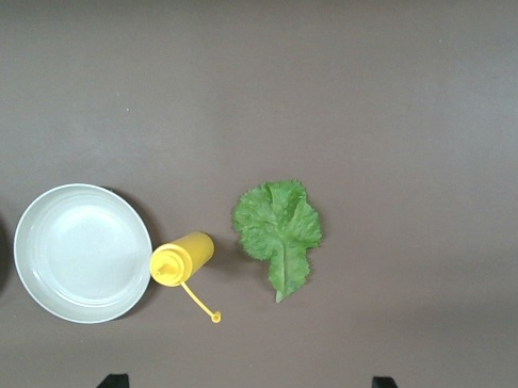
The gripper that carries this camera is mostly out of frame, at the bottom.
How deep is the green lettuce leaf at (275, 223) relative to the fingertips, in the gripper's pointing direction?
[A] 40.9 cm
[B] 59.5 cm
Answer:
[A] 40.9 cm
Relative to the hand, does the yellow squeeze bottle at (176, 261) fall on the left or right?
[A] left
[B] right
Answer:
[A] left
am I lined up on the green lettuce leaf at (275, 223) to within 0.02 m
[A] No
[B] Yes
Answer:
[A] No
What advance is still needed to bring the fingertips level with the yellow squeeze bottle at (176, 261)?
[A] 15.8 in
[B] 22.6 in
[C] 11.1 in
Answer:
[C] 11.1 in
